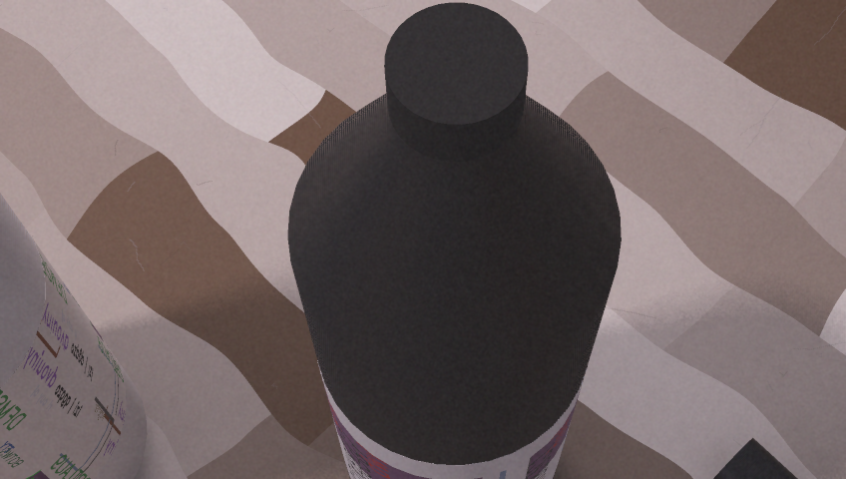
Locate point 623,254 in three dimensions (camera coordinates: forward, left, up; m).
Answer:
(0.585, -0.092, -0.007)

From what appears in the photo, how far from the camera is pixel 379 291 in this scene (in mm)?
305

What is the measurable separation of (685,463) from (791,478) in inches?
1.82

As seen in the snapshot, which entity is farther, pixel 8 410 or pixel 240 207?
pixel 240 207

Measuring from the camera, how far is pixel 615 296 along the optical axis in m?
0.576

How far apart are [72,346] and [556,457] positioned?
0.176m

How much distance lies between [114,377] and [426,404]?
0.207 m

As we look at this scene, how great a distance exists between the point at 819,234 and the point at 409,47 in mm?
374

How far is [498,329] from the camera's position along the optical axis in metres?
0.307

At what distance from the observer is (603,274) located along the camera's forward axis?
1.059 ft

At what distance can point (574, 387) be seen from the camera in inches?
14.82

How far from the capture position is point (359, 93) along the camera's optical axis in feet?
2.047

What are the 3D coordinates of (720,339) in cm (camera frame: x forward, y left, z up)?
(56.7, -13.3, -4.5)

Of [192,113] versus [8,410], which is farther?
[192,113]

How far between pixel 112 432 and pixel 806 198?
1.087 feet

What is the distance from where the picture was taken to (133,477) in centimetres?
54.3

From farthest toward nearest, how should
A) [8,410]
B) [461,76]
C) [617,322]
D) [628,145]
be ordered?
[628,145] → [617,322] → [8,410] → [461,76]

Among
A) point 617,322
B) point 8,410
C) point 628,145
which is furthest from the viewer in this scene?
point 628,145

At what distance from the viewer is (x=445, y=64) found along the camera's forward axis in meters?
0.264

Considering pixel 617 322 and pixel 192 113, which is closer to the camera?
pixel 617 322

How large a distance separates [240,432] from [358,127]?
0.277m

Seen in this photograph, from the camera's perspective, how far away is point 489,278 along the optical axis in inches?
11.70

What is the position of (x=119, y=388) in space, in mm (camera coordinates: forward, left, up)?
(507, 121, -60)
